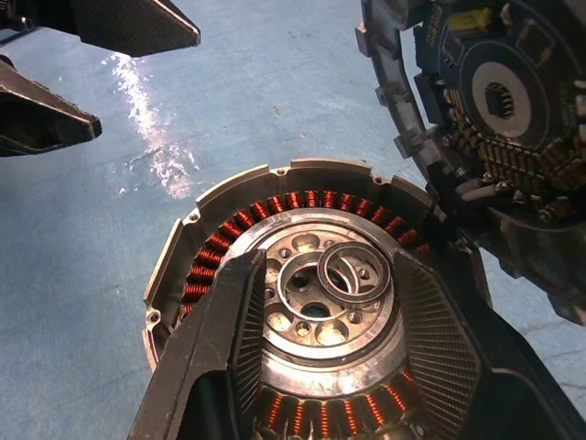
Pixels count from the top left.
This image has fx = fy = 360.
what depth is the point at (263, 245) at
I need it in meters. Leave out the unit. 0.107
quick q: the point at (28, 173) under 0.14m from the cam? Yes or no? No.
I'd like the distance from the camera to the point at (340, 233). I need it in meters. Leave out the unit. 0.109
